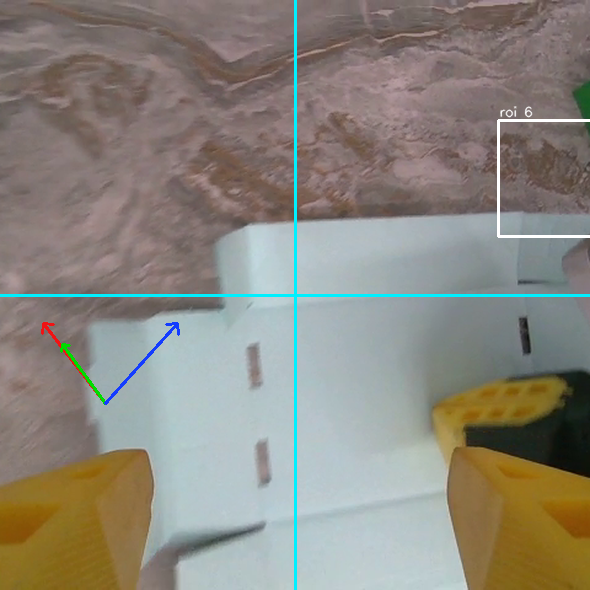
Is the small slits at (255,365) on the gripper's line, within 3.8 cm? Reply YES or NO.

NO

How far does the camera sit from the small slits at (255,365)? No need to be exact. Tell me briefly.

Maybe 23 cm.

